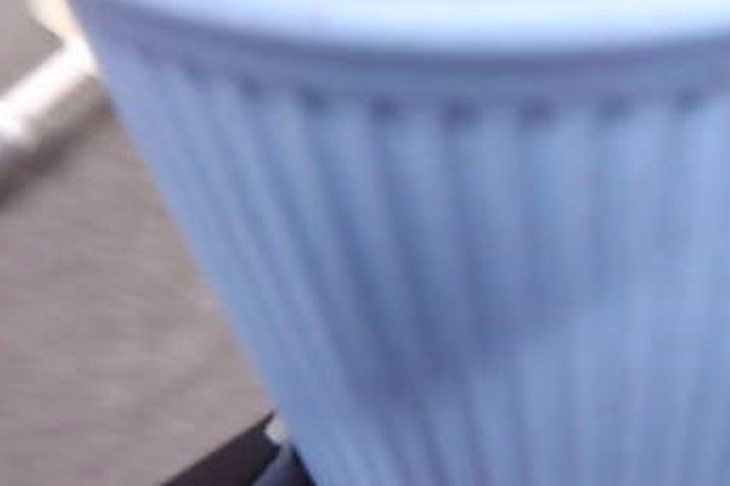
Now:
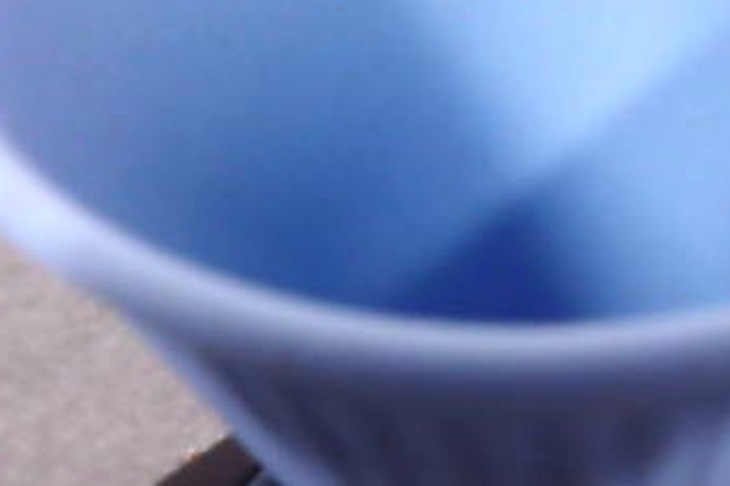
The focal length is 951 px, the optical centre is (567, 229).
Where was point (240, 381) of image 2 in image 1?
on the gripper
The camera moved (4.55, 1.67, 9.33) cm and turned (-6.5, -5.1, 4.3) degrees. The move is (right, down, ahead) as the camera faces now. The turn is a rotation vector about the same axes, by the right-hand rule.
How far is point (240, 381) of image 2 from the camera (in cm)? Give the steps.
In image 1: it moves with the camera, so can't triangulate
Depth by eye ~ 4.4 cm
